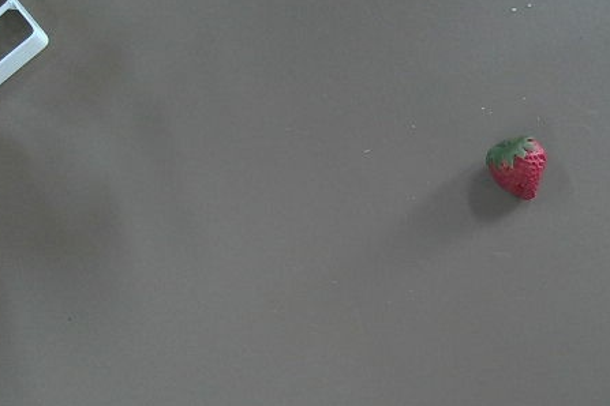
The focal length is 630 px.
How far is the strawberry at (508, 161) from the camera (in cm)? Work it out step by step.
Real size ≈ 3.2 cm
Opposite edges: (488, 155), (542, 173)
Size in pixels = √((542 − 488)² + (173 − 155)²) = 57 px
Depth = focal length × real size / size in pixels = 630 × 3.2 / 57 = 35.4 cm
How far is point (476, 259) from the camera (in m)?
0.37
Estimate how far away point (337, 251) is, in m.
0.37
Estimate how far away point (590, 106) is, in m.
0.38
